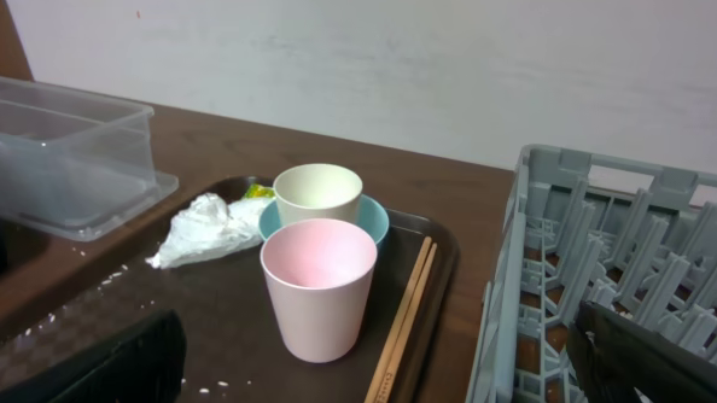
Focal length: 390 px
Q: In image coordinates, must the black tray at column 257, row 380 move up or down to reach the white cup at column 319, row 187?
A: up
Q: Is my hand over to the left of the white cup?
A: nope
Q: Left or right: which way does the small light-blue bowl at column 372, row 222 travel to reach the black tray at column 257, row 380 in this shot?
A: left
Q: In screen terms, is the black tray at column 257, row 380 up or down from the small light-blue bowl at column 372, row 222?
A: down
Q: Does moving the gripper forward 14 centimetres result in the fingertips stopping short of the white cup?
A: yep
